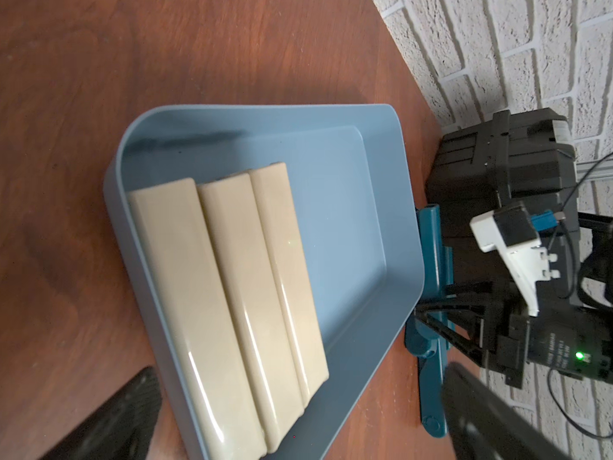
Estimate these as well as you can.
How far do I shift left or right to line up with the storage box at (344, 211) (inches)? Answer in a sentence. For the fingers to line up with the storage box at (344, 211), the hand should shift 1.5in to the right.
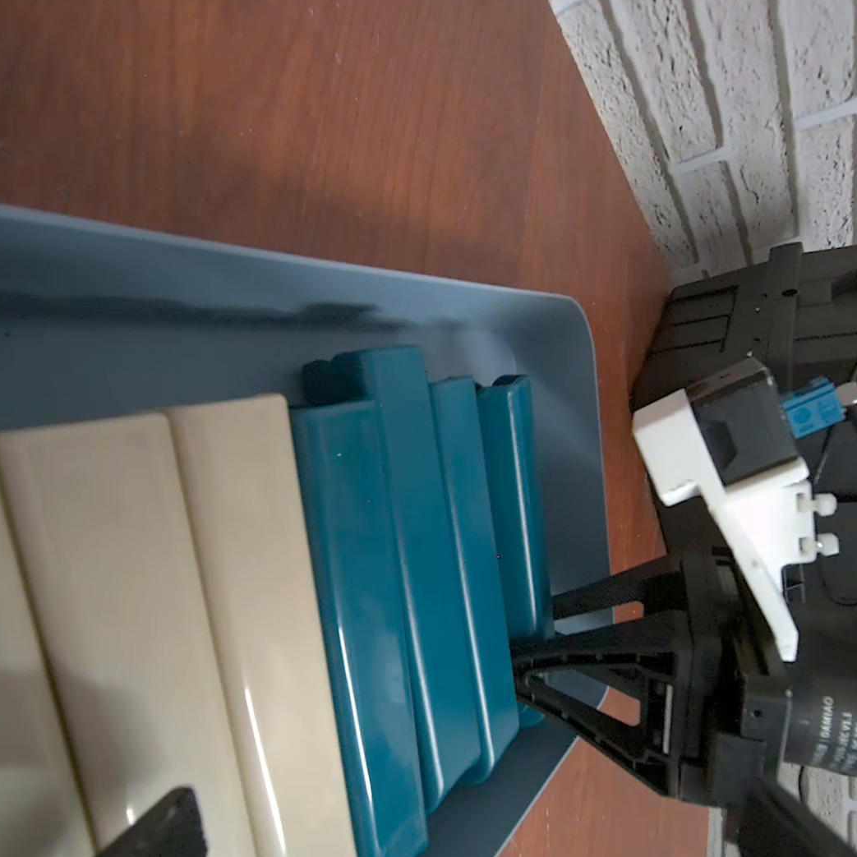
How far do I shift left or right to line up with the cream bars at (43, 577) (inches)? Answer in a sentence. For the fingers to line up with the cream bars at (43, 577), the hand should shift 2.8in to the left.
